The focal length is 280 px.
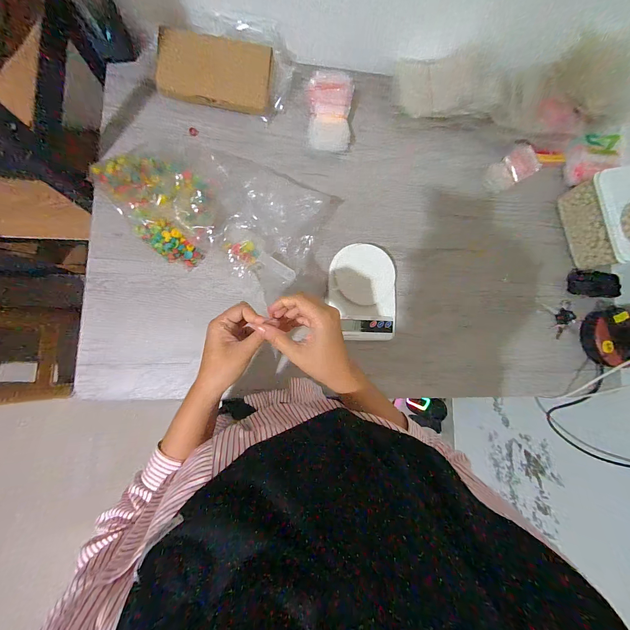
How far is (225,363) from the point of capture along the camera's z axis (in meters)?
0.303

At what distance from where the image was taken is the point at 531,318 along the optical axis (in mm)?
649

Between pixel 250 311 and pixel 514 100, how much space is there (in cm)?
65.4

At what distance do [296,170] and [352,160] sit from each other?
116mm

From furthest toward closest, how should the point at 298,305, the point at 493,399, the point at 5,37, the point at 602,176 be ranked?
the point at 493,399 → the point at 602,176 → the point at 5,37 → the point at 298,305

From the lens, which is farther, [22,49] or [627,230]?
[627,230]

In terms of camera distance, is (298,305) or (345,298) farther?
(345,298)

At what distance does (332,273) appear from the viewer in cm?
51.5

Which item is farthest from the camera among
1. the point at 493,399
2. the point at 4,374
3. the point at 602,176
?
the point at 493,399

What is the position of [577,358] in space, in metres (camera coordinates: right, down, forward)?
(0.558, 0.092, 0.586)

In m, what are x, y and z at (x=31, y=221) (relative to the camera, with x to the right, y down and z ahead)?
(-0.969, -0.321, 0.942)

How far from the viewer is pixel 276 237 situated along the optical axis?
502 millimetres

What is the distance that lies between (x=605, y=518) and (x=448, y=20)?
3.593 feet

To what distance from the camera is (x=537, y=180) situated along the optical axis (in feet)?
1.849

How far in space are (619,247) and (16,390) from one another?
3.863 ft

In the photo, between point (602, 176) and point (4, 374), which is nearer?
point (4, 374)

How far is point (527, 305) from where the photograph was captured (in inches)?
25.79

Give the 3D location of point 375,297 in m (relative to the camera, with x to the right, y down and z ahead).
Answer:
(0.115, -0.034, 0.522)

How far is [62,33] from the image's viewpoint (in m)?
0.448

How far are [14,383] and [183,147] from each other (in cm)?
54.1

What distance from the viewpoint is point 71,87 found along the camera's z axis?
486 mm

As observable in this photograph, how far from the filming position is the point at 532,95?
51.8cm

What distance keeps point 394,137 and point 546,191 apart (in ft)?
1.100
